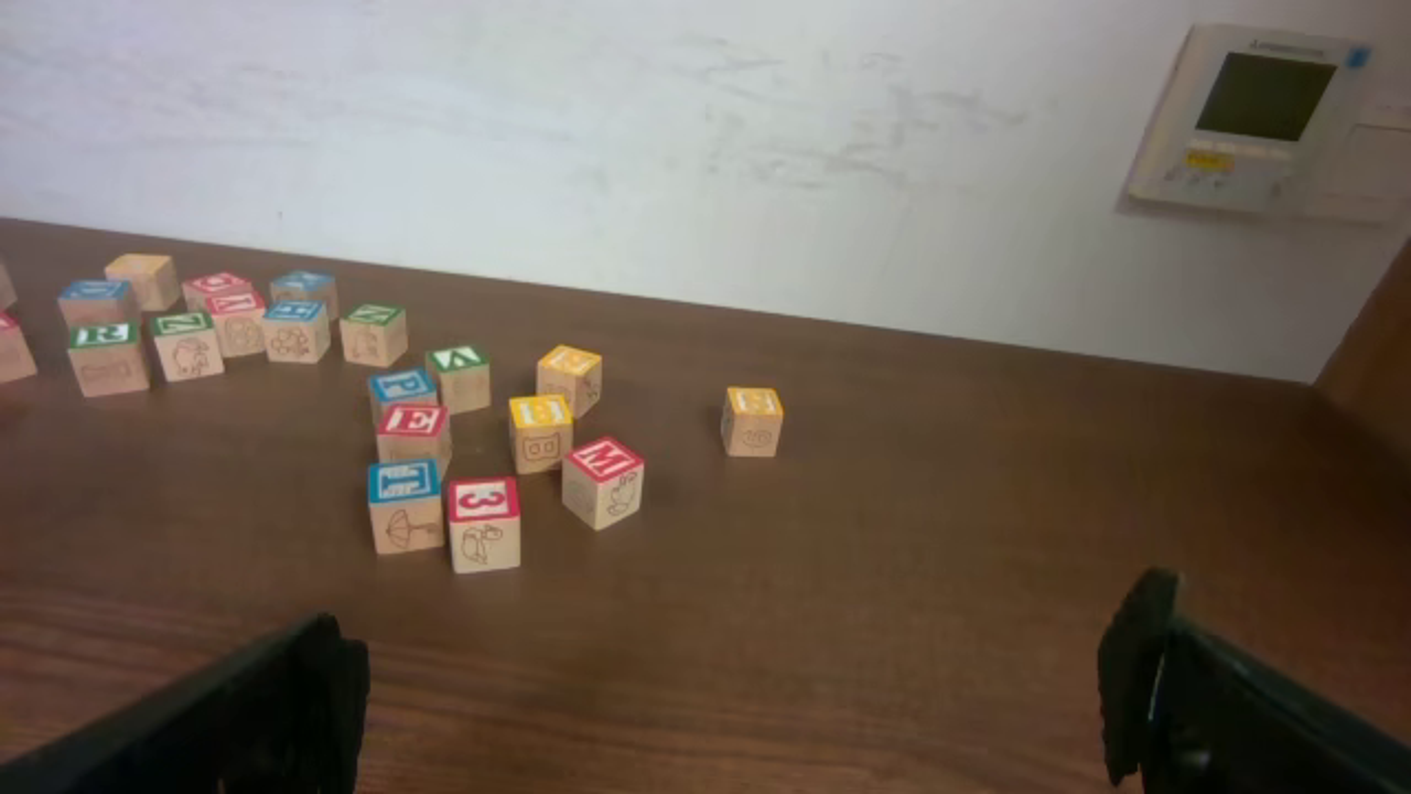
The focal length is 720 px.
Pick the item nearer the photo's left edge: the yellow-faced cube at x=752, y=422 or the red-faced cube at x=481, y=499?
the red-faced cube
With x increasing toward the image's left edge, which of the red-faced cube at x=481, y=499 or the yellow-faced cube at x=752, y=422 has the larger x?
the red-faced cube
